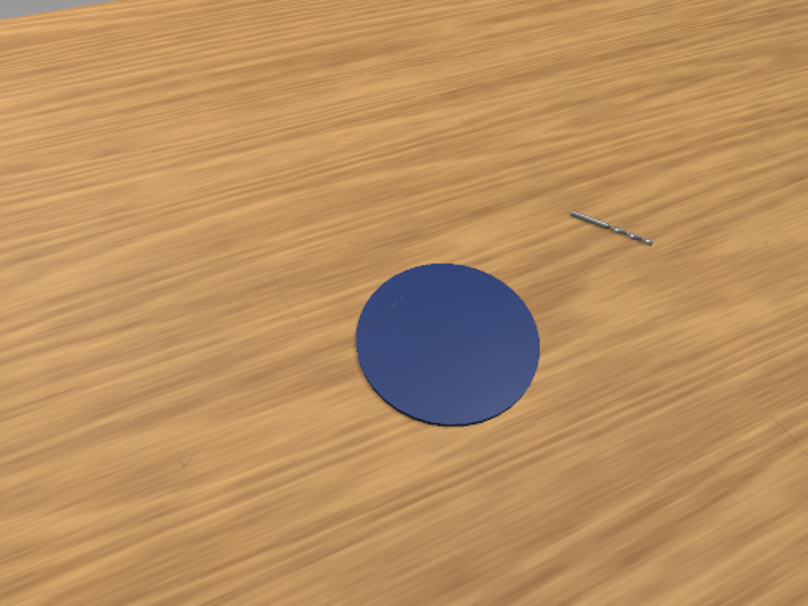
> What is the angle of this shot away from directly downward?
Roughly 34°.
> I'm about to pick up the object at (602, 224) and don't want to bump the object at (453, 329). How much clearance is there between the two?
Roughly 7.7 centimetres.
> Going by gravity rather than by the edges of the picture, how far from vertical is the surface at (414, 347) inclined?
Roughly 90°.
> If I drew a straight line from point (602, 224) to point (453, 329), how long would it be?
Roughly 12.9 centimetres.
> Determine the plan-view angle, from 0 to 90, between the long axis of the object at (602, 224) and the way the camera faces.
Roughly 63°.
